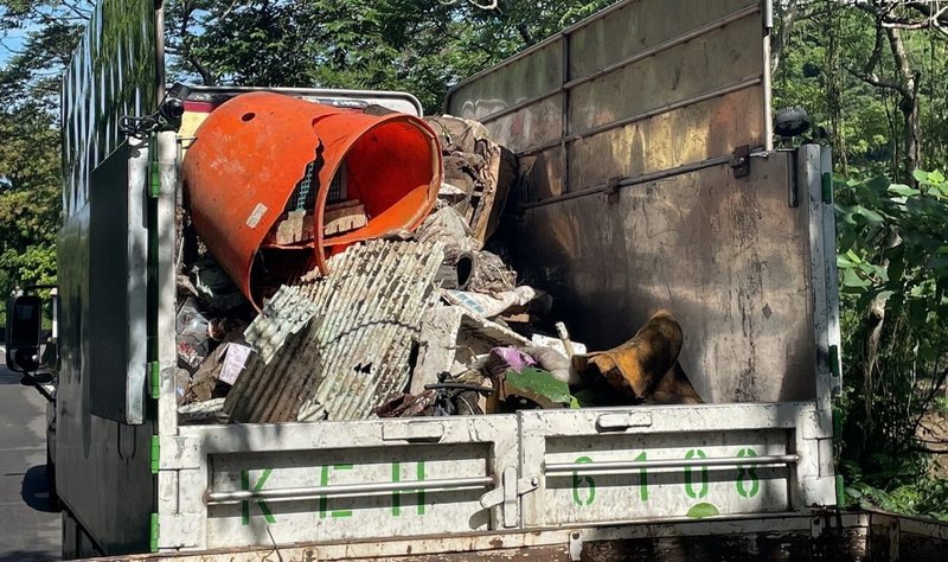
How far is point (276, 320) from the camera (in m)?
4.43
